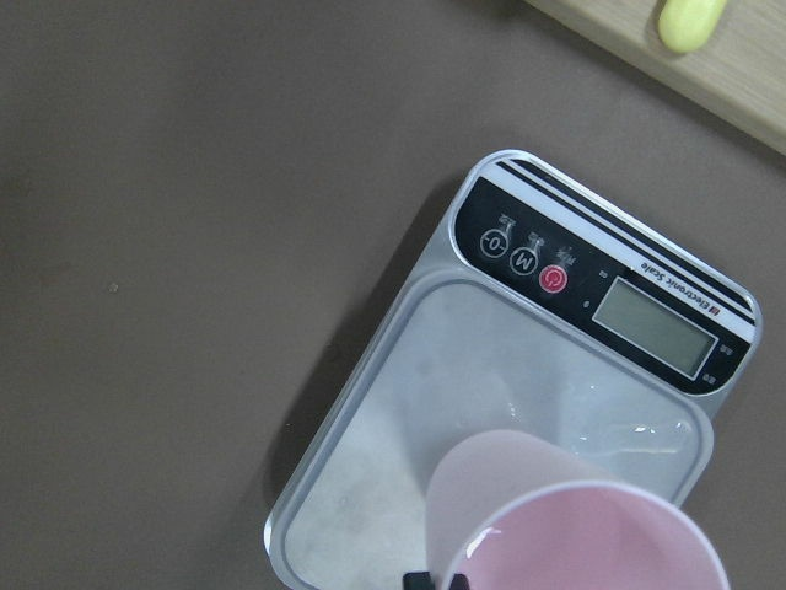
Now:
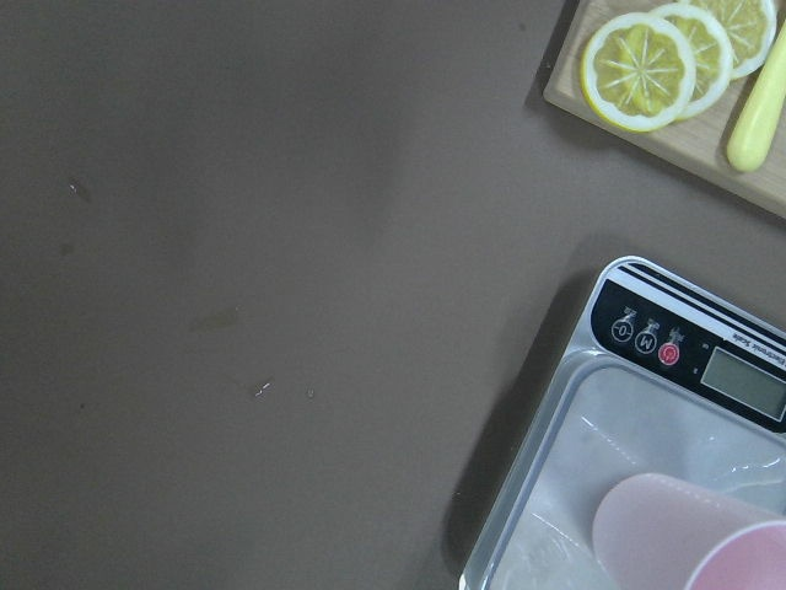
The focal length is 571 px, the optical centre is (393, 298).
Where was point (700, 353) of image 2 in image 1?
[596, 283]
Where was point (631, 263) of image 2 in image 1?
[515, 159]
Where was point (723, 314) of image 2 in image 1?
[632, 236]
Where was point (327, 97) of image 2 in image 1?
out of view
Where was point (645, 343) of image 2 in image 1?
[522, 262]
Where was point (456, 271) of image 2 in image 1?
[302, 154]
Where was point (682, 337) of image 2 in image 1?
[573, 260]
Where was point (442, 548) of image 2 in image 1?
[264, 486]
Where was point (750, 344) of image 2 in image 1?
[664, 279]
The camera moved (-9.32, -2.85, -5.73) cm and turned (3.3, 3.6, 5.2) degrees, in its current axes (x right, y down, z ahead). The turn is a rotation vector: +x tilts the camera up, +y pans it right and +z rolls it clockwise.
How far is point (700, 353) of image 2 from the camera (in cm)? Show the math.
Match in image 1: (596, 283)
Lens distortion: small
With the camera's turn undone = (596, 283) rotated by (-3.3, -3.6, -5.2) degrees = (556, 299)
Parallax in x = 556 - 700 = -144 px
Pixels from centre = 556 - 393 = 163 px
Depth = (focal length × move right - pixels from centre × move ahead) / parallax = (571 × (-9.32) - 163 × (-5.73)) / (-144) = (-5321.72 - (-933.99)) / (-144) = -4387.73 / (-144) = 30.5 cm
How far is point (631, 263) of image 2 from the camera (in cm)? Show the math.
Match in image 1: (515, 159)
Lens distortion: small
With the camera's turn undone = (515, 159) rotated by (-3.3, -3.6, -5.2) degrees = (465, 186)
Parallax in x = 465 - 631 = -166 px
Pixels from centre = 465 - 393 = 72 px
Depth = (focal length × move right - pixels from centre × move ahead) / parallax = (571 × (-9.32) - 72 × (-5.73)) / (-166) = (-5321.72 - (-412.56)) / (-166) = -4909.16 / (-166) = 29.6 cm
